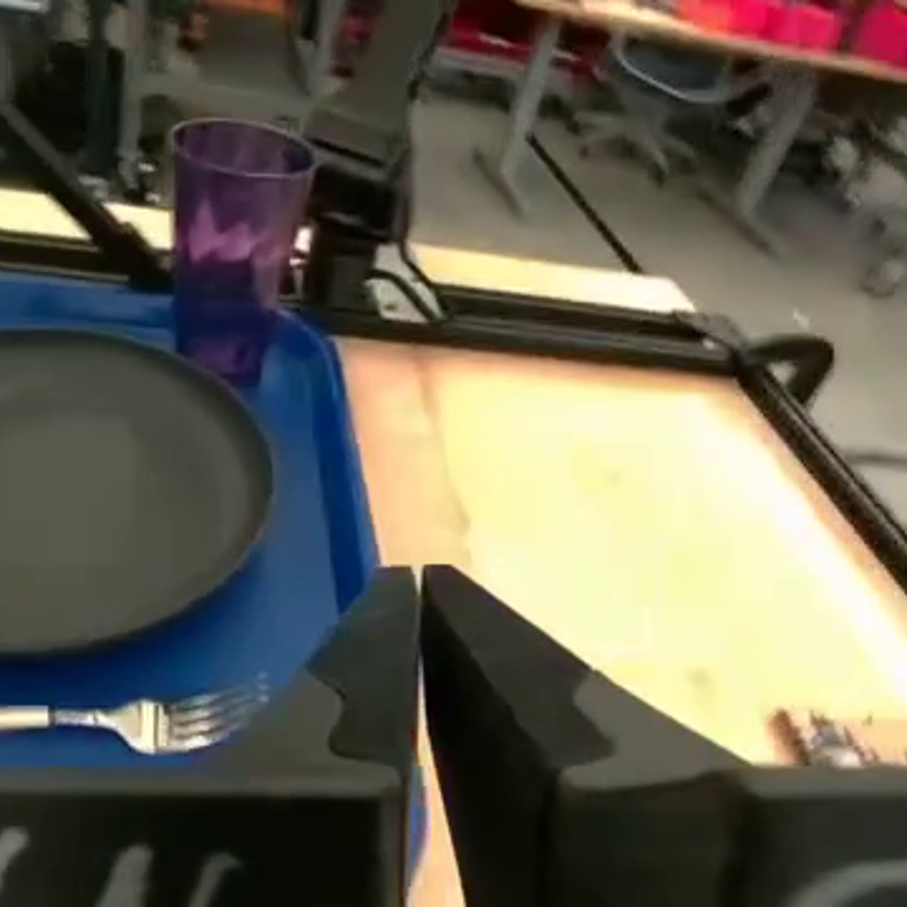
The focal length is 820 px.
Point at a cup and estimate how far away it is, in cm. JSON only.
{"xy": [235, 212], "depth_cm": 46.7}
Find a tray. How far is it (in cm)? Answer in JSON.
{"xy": [348, 482], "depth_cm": 47.1}
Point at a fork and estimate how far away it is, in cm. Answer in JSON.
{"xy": [16, 726], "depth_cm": 33.7}
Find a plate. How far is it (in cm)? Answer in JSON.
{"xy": [18, 484], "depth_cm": 43.7}
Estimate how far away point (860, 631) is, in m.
0.487
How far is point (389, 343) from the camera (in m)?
0.632
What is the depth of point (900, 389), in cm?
259.8
